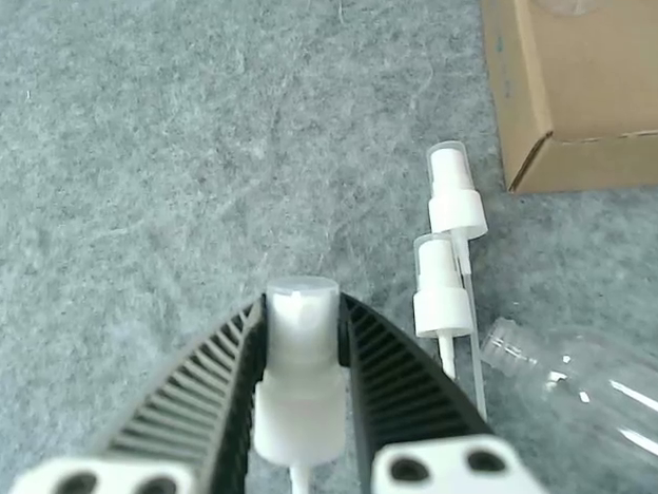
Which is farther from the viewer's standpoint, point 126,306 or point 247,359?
point 126,306

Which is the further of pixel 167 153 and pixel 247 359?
pixel 167 153

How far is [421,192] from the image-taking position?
0.748ft

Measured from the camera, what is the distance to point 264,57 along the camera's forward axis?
267 mm

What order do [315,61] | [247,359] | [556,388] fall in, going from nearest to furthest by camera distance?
1. [247,359]
2. [556,388]
3. [315,61]

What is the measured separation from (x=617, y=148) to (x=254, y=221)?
0.158 m

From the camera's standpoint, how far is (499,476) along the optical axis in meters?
0.073

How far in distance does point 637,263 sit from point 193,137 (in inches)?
8.69

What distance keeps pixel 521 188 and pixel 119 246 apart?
0.196 meters

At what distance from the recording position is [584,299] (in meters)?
0.202

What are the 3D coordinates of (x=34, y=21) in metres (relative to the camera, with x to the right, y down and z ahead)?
(-0.185, -0.141, 0.297)

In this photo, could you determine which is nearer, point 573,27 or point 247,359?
point 247,359

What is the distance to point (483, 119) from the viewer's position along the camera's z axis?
237 mm

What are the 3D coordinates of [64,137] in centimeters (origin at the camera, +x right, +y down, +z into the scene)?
(-14.7, -6.1, 26.6)

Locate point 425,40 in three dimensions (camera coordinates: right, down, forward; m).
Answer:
(0.051, -0.110, 0.255)

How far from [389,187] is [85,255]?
0.156 meters

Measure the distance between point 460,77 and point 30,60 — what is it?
254 mm

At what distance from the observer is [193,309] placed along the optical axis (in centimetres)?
22.2

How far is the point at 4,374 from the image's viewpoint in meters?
0.228

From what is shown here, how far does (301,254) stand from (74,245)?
0.389ft

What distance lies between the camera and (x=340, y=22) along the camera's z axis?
26.7 centimetres

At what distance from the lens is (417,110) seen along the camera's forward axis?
24.2cm

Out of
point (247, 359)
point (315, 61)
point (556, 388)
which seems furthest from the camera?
point (315, 61)
